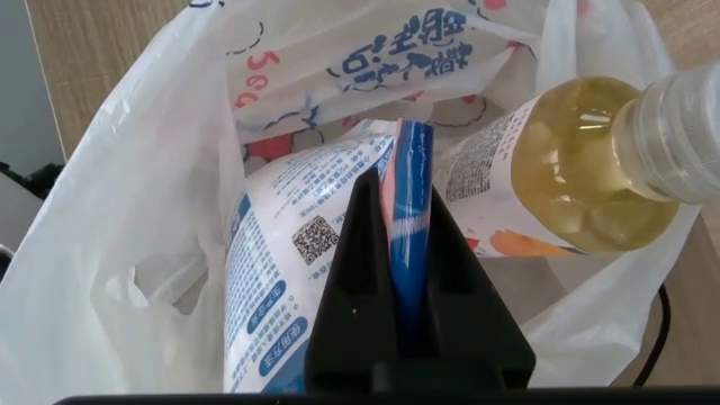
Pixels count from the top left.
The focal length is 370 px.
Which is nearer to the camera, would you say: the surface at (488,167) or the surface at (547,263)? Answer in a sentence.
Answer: The surface at (488,167) is closest.
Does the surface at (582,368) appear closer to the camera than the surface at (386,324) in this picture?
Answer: No
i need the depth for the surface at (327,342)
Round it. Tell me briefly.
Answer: Somewhere near 7 cm.
